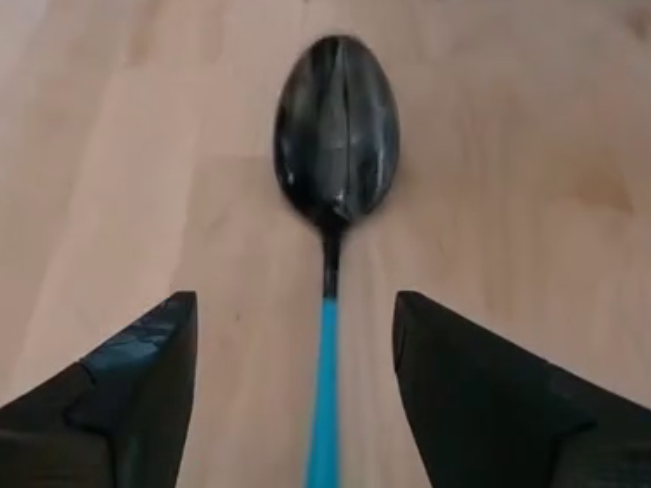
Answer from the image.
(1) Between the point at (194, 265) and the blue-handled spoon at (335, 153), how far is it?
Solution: 5.8 cm
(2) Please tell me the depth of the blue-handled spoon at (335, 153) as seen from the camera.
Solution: Somewhere near 18.0 cm.
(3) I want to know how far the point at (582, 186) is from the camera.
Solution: It's 18.8 cm away.
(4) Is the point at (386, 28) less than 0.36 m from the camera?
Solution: Yes.
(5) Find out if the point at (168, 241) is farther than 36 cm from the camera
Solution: No.
